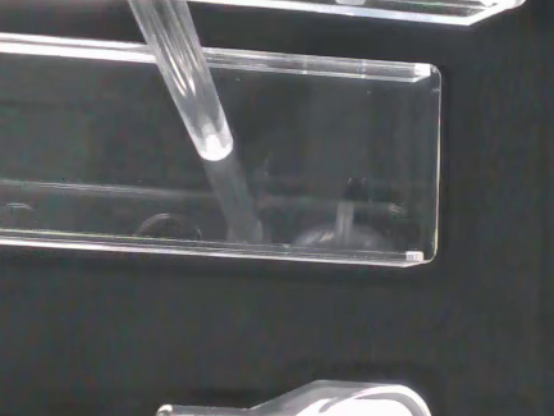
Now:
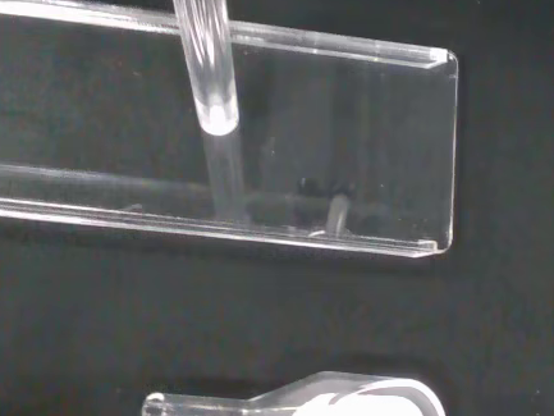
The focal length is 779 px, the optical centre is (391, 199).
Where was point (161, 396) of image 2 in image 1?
[170, 407]
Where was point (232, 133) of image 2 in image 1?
[228, 157]
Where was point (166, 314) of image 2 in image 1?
[174, 330]
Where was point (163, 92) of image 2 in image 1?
[164, 120]
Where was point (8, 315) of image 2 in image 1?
[32, 337]
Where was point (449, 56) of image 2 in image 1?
[432, 70]
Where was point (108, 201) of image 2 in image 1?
[118, 227]
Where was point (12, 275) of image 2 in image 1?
[34, 300]
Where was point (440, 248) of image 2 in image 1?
[426, 258]
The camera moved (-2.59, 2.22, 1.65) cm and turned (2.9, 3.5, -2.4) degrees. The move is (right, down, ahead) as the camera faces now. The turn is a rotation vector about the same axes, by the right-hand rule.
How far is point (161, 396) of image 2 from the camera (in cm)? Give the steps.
Same point in image 1: (170, 407)
Lens distortion: small
Without the rotation = (170, 407) rotated by (-2.9, -3.5, 2.4) degrees = (104, 444)
Shift in x = 104 - 161 = -57 px
Pixels from centre = 104 - 391 = -287 px
Depth = (focal length · move right - pixels from centre · move ahead) / shift = (779 · (-2.59) - (-287) · 1.65) / (-57) = (-2017.61 - (-473.55)) / (-57) = -1544.06 / (-57) = 27.1 cm
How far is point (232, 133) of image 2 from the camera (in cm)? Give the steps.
Same point in image 1: (228, 157)
Lens distortion: small
Without the rotation = (228, 157) rotated by (-2.9, -3.5, 2.4) degrees = (179, 188)
Shift in y = 188 - 133 = 55 px
Pixels from centre = 188 - 199 = -11 px
Depth = (focal length · move down - pixels from centre · move ahead) / shift = (779 · 2.22 - (-11) · 1.65) / 55 = (1729.38 - (-18.15)) / 55 = 1747.53 / 55 = 31.8 cm
